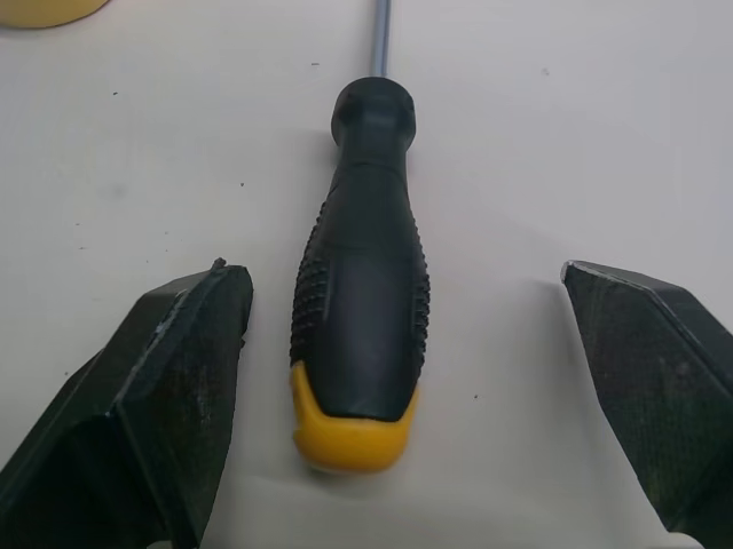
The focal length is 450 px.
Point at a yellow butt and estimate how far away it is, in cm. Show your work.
Location: (354, 444)
Opposite edges: (296, 411), (407, 438)
Size in pixels = √((407 − 296)² + (438 − 411)²) = 114 px
Physical size ≈ 1.9 cm
Depth = focal length × physical size ÷ size in pixels = 450 × 1.9 ÷ 114 = 7.5 cm
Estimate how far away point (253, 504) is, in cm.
8.2
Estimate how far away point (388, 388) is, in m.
0.074
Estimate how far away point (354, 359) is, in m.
0.074
